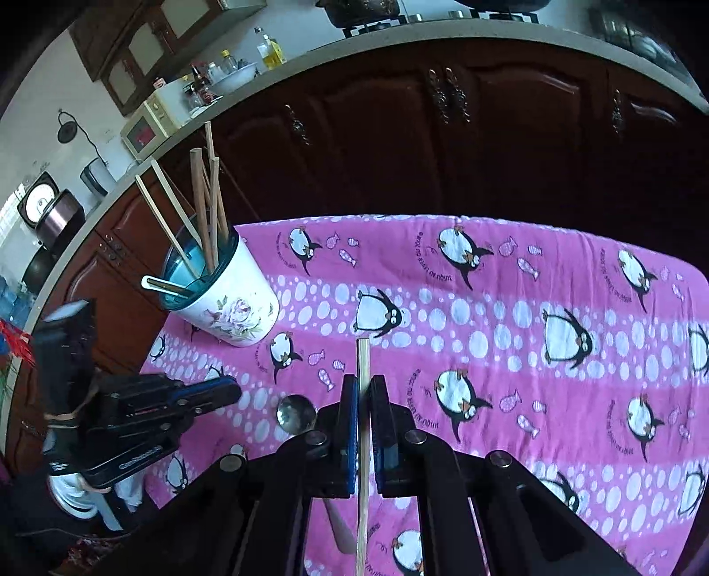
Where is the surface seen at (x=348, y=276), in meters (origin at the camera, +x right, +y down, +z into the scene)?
(-0.010, -0.044, 0.309)

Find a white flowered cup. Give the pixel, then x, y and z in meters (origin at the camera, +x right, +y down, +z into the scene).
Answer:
(230, 305), at (-0.132, -0.009, 0.263)

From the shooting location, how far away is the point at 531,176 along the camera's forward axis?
0.531 metres

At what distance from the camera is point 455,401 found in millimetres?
212

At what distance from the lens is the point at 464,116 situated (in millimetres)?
474

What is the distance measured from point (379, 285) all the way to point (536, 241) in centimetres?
17.0

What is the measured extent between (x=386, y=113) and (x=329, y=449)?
71.3 centimetres

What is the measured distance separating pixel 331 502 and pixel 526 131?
75.8 cm

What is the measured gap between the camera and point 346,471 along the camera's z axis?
0.068 meters

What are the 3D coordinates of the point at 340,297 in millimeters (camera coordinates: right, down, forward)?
(-19, -20, 310)

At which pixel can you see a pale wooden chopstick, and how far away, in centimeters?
(363, 355), 12.4 centimeters

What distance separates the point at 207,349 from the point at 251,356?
91 millimetres

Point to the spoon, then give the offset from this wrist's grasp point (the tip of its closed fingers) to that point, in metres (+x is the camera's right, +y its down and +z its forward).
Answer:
(296, 414), offset (-0.061, 0.061, 0.121)

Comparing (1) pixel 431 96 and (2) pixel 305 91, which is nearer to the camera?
(1) pixel 431 96

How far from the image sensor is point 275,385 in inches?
10.96

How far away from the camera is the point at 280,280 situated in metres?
0.358

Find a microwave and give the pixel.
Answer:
(146, 126)

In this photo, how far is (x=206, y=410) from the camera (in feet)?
0.555

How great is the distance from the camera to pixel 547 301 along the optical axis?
20.6cm

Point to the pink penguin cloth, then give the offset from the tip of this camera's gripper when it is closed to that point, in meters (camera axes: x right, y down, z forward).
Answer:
(486, 310), offset (0.120, -0.041, 0.107)

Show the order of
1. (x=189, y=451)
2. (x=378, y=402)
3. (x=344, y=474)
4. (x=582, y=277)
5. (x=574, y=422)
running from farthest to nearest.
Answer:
1. (x=189, y=451)
2. (x=582, y=277)
3. (x=574, y=422)
4. (x=378, y=402)
5. (x=344, y=474)

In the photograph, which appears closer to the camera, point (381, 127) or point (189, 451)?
point (189, 451)
